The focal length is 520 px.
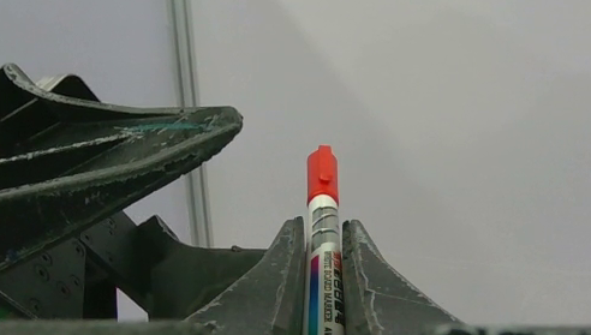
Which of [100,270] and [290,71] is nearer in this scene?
[100,270]

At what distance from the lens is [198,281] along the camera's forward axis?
0.219m

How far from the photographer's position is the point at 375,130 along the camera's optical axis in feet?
2.654

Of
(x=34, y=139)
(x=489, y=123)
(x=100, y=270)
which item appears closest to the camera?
(x=34, y=139)

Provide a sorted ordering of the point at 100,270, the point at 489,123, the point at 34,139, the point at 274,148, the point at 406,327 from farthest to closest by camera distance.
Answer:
the point at 274,148 > the point at 489,123 > the point at 100,270 > the point at 34,139 > the point at 406,327

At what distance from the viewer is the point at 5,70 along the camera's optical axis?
0.666 ft

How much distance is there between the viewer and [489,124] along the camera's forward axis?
721 millimetres

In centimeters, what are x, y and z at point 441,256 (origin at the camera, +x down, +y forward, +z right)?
(13.7, 78.4, 22.5)

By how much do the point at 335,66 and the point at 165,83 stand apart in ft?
1.036

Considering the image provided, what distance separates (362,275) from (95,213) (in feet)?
0.281

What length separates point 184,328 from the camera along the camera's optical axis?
4.1 centimetres

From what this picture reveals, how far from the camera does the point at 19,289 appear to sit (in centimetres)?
16.3

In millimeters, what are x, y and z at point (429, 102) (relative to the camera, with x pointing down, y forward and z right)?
(-96, 761, 200)

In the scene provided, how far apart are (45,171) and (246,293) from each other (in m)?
0.099

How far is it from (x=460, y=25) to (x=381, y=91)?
151 millimetres

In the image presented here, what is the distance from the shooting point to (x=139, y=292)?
8.98 inches

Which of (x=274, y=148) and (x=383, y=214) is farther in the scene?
(x=274, y=148)

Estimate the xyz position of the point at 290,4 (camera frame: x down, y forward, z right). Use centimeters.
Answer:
(-26.7, 85.3, -0.7)

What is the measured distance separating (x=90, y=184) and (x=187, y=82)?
2.761 feet

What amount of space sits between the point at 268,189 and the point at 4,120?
2.440ft

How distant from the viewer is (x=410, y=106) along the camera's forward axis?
776 millimetres

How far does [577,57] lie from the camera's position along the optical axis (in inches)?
25.73
